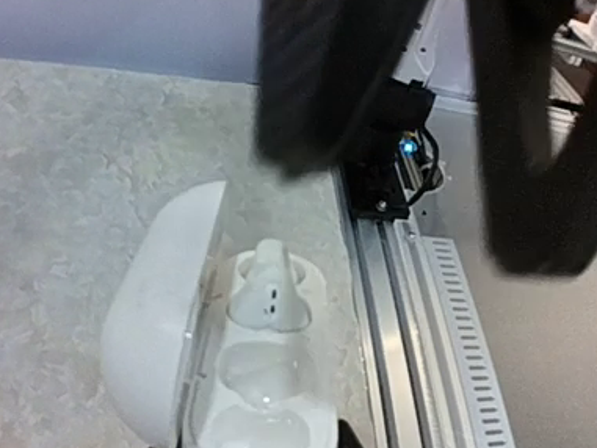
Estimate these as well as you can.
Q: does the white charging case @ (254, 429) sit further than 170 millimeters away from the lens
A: Nope
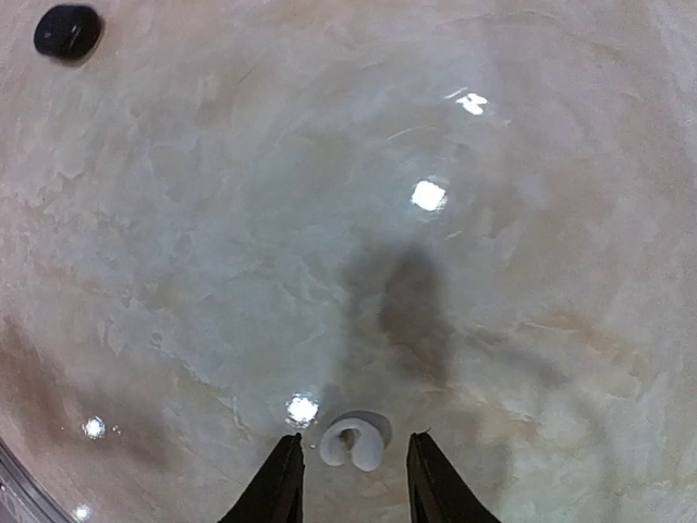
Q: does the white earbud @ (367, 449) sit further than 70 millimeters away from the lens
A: Yep
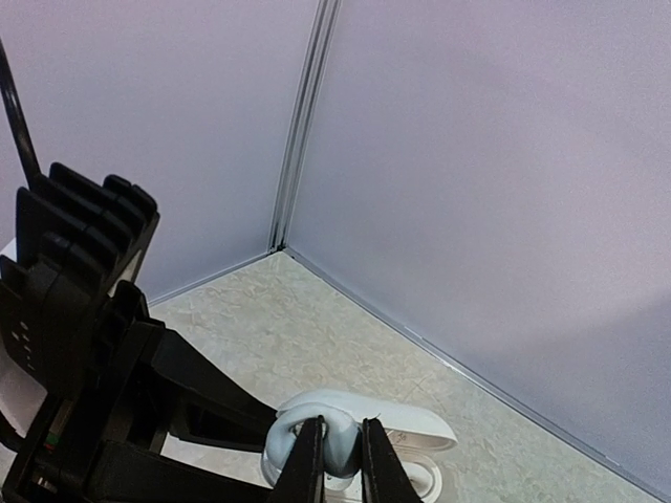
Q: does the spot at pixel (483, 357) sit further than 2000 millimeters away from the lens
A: Nope
